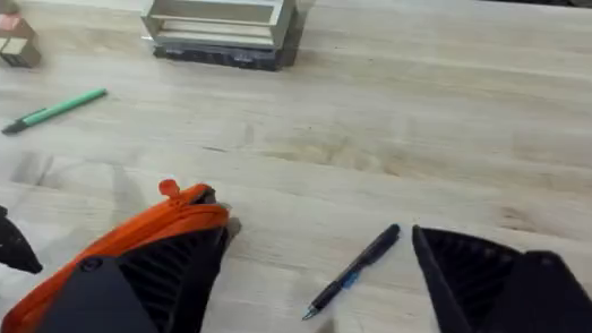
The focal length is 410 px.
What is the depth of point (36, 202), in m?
0.516
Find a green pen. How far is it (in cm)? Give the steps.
Position in the image: (54, 109)
Opposite edges: (3, 132), (106, 88)
Apparent size = sqrt((106 - 3)^2 + (132 - 88)^2) = 112 px
True size ≈ 14.7 cm
Distance = focal length * true size / apparent size = 410 * 14.7 / 112 = 53.8 cm
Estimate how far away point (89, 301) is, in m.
0.123
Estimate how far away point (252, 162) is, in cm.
51.9
